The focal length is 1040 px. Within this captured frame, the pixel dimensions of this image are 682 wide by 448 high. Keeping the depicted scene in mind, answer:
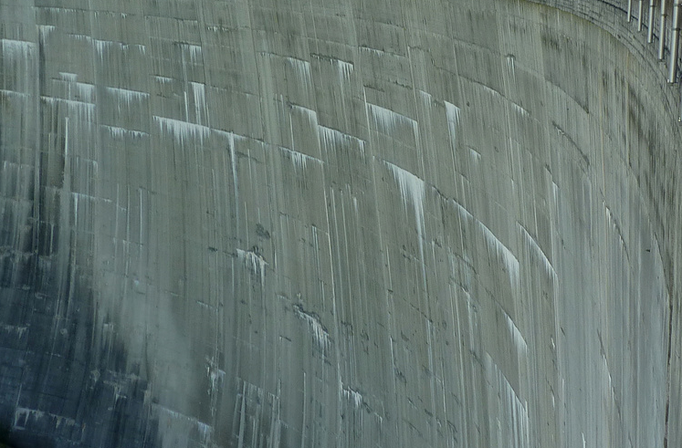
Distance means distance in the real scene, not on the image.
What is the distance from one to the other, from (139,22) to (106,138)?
3.15 metres

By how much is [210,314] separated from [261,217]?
3050mm

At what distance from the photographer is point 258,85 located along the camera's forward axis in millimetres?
23125

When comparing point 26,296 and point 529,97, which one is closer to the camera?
point 529,97

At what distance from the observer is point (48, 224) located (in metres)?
29.3

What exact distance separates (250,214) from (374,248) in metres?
4.86

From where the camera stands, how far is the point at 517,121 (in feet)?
47.6

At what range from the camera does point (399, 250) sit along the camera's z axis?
60.1 ft

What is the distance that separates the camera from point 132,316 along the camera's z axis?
26.8 meters

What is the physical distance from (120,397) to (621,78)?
64.0 feet

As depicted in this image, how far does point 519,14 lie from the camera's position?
48.9ft

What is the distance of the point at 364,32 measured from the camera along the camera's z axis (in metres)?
19.8

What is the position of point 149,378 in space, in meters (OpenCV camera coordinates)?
(-4.62, 3.70, 26.21)

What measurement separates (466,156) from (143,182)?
40.3 feet

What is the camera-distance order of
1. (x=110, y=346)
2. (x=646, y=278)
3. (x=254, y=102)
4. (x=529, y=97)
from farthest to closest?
(x=110, y=346), (x=254, y=102), (x=529, y=97), (x=646, y=278)

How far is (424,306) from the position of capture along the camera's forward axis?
1751 cm

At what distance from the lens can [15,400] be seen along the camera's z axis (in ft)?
96.8

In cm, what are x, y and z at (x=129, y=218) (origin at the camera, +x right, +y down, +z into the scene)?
(-531, -18, 2682)

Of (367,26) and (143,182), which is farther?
(143,182)

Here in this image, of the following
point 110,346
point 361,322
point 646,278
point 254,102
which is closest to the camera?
point 646,278

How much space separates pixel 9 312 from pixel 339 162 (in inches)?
551

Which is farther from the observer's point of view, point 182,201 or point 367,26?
point 182,201

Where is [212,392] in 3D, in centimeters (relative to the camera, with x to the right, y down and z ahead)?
(-289, 379, 2440)
